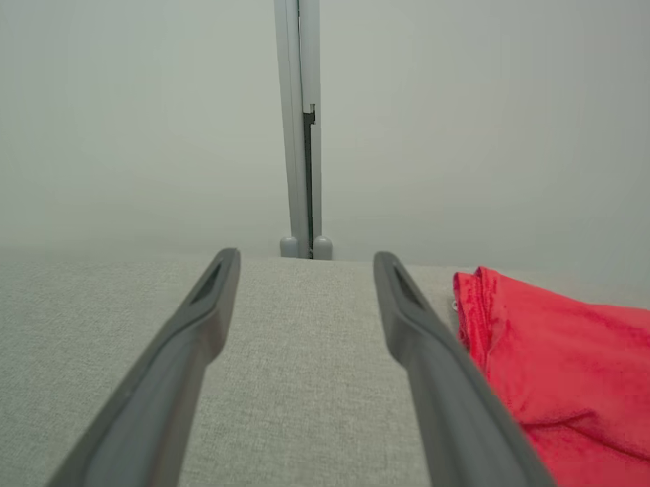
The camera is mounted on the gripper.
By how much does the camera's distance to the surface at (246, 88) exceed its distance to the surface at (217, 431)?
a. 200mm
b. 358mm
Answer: b. 358mm
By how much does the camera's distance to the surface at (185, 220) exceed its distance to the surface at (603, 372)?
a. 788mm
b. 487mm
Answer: b. 487mm
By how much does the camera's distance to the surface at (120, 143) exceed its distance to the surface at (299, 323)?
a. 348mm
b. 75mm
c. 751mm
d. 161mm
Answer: a. 348mm
